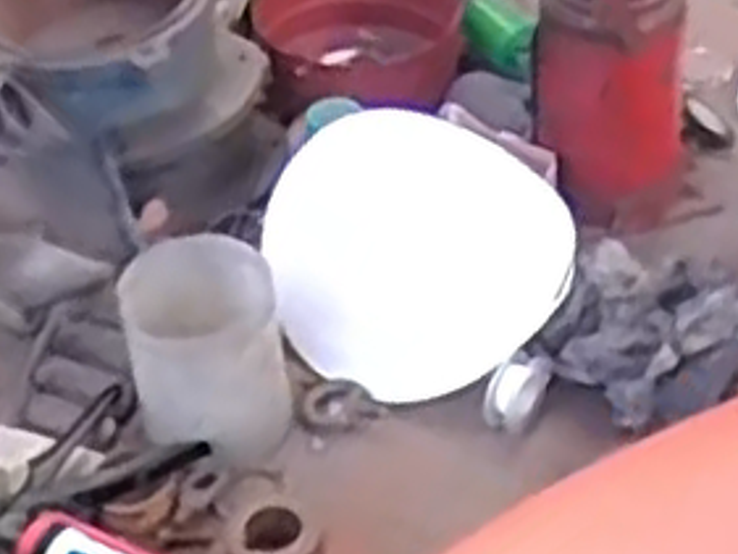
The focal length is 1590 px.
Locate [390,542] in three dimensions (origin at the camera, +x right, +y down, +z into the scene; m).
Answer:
(0.016, 0.202, 1.219)

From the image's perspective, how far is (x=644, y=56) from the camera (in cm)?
133.4

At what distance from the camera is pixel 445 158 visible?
1.338 meters

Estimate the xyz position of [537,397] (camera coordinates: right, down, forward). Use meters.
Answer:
(0.128, 0.092, 1.215)

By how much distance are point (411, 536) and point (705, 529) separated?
3.044ft

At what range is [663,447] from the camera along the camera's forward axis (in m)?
0.323

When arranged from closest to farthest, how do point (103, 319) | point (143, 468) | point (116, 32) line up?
1. point (143, 468)
2. point (103, 319)
3. point (116, 32)

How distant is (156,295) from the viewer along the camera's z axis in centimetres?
119.7

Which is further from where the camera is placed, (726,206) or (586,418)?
(726,206)

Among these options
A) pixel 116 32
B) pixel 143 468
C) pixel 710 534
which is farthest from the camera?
pixel 116 32

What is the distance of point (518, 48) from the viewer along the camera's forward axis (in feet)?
5.364

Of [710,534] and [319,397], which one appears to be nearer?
[710,534]

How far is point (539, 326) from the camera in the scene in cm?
127.7

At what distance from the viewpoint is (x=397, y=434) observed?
1.231 m

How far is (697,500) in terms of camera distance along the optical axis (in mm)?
306

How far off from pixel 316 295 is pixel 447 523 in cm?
25.2

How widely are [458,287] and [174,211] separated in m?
0.260

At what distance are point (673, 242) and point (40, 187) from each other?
21.93 inches

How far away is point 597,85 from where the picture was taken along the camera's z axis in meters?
1.369

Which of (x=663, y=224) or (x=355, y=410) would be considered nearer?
(x=355, y=410)

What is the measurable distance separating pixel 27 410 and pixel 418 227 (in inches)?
13.91

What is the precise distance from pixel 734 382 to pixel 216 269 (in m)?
0.398

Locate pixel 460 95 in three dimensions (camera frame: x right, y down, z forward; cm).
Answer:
(9.3, -18.4, 161.2)
